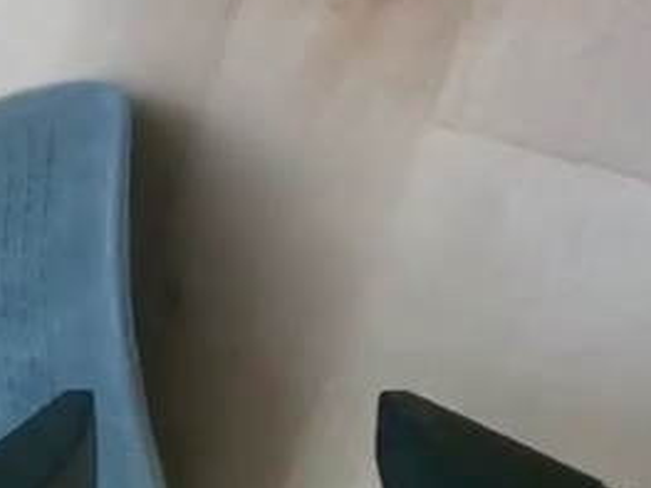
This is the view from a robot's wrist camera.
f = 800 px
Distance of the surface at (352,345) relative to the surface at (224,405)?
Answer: 1.2 in.
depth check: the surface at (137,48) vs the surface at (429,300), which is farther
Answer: The surface at (137,48).
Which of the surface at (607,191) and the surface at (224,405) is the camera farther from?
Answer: The surface at (224,405).
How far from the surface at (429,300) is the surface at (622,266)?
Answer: 1.2 in.
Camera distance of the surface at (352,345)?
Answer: 5.9 in.
